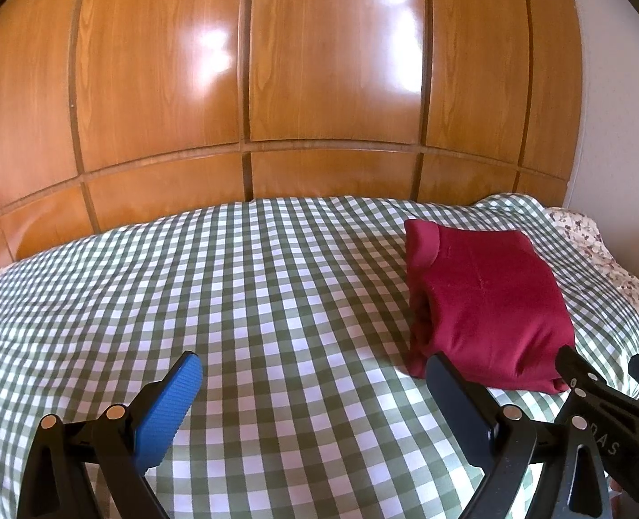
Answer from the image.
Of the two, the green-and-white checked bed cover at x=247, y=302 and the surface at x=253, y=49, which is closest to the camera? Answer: the green-and-white checked bed cover at x=247, y=302
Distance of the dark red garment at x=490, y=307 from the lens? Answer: 235 mm
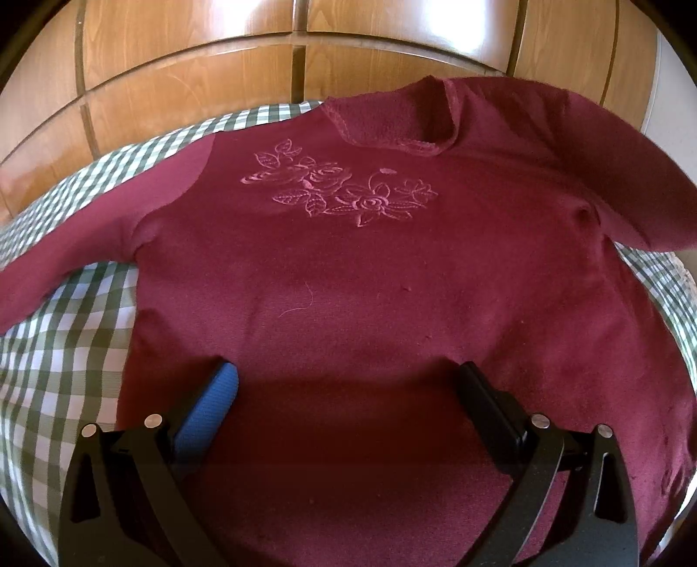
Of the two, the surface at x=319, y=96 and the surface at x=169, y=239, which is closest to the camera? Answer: the surface at x=169, y=239
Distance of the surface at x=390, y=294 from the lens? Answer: 116 mm
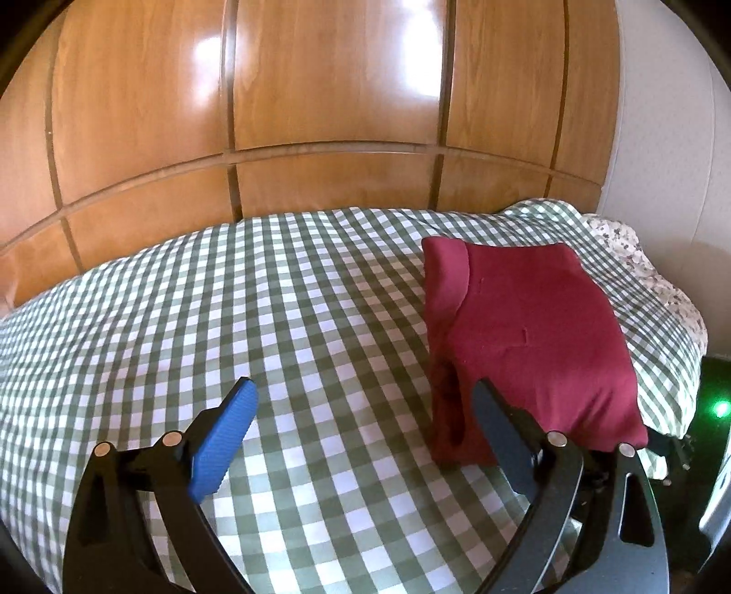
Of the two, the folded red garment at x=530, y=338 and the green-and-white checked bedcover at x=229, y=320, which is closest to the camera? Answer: the folded red garment
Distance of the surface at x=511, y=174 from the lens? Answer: 588 mm
